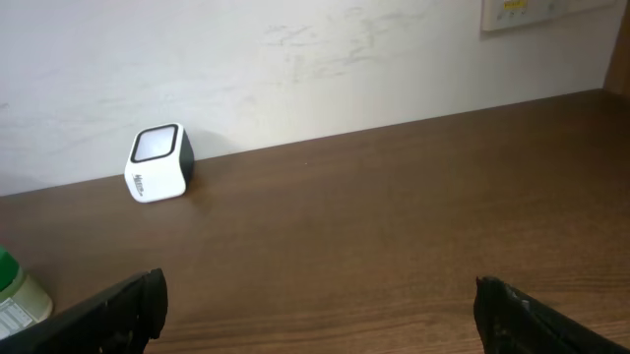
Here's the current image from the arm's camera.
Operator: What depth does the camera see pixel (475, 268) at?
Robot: 29.5 centimeters
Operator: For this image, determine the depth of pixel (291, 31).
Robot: 53.3 centimeters
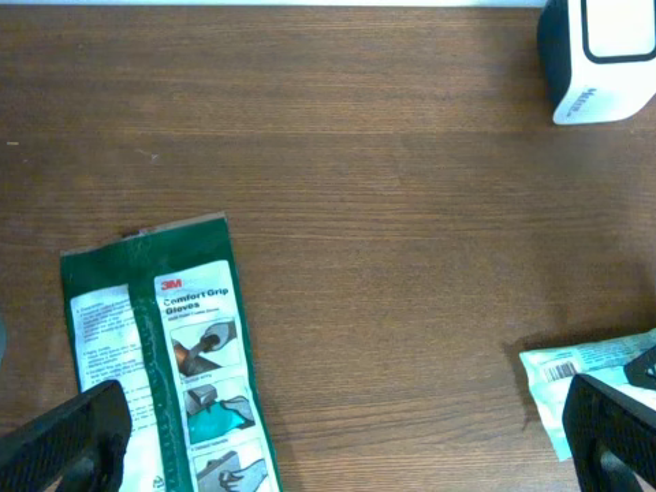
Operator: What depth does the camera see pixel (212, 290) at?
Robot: 36.6 centimeters
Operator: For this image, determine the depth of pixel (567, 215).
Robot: 39.9 centimeters
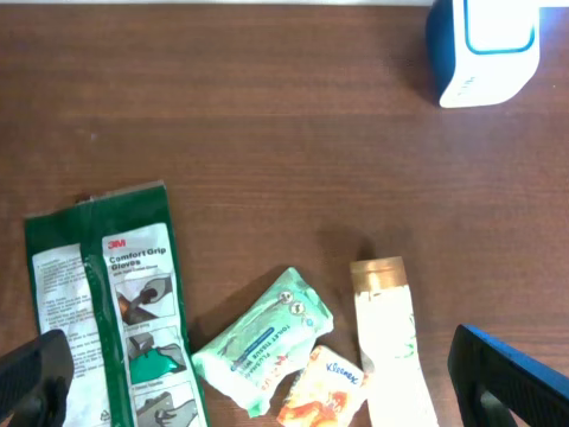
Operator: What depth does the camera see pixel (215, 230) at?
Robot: 37.7 centimeters
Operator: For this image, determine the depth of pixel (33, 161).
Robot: 37.3 centimeters
